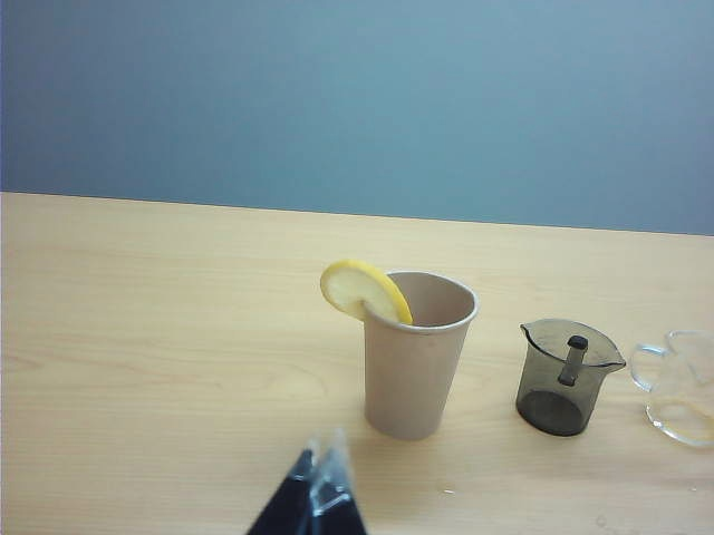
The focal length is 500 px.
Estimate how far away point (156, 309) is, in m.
0.456
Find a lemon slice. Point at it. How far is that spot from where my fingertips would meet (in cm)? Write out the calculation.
Where the fingertips would meet: pixel (317, 471), depth ~ 9.5 cm
Lemon slice: pixel (350, 283), depth ~ 29.1 cm
Ahead = object depth - fingertip depth = 29.1 - 9.5 = 19.6 cm
Right of the fingertips ~ 0.0 cm
Down from the fingertips ~ -2.9 cm
Total distance = sqrt(ahead**2 + right**2 + down**2) = sqrt(19.6**2 + 0.0**2 + (-2.9)**2) = 19.8 cm
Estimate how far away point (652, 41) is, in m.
0.633
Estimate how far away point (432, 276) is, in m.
0.347
